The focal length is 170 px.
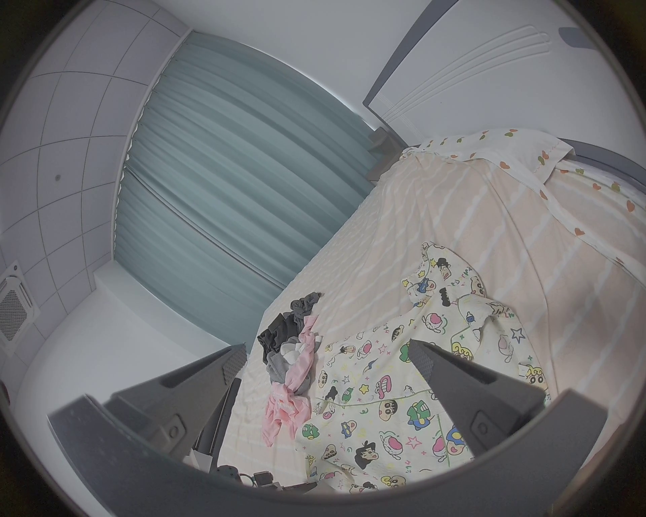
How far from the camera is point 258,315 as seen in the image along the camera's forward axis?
2072 mm

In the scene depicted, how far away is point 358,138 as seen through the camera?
129.7cm

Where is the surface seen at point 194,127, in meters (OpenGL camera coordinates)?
(-1.163, 1.195, -1.113)

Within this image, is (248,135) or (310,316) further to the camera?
(248,135)

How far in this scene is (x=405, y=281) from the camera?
42.7 centimetres

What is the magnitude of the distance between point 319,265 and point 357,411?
0.93 meters

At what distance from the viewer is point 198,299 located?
77.65 inches

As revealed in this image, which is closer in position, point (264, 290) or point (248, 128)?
point (248, 128)

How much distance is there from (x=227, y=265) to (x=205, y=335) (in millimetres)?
1429

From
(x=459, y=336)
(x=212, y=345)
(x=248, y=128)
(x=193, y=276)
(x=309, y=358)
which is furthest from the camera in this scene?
(x=212, y=345)

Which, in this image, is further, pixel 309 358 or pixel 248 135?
pixel 248 135

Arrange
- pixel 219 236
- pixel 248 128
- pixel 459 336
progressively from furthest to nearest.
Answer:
1. pixel 219 236
2. pixel 248 128
3. pixel 459 336

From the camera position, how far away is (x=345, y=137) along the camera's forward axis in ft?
4.23

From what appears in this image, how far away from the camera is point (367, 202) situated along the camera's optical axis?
107.8 cm

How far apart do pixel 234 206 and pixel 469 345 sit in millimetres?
1760

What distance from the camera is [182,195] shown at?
1392mm

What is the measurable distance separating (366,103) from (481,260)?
115.4 cm

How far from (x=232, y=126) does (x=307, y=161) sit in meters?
0.73

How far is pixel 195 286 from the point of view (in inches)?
74.09

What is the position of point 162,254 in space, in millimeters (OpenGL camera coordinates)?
(-1991, 51, -1672)

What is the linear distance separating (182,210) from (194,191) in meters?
0.27

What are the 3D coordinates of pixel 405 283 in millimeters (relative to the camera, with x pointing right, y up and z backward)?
(215, -66, -420)

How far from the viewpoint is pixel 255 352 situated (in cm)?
120.2
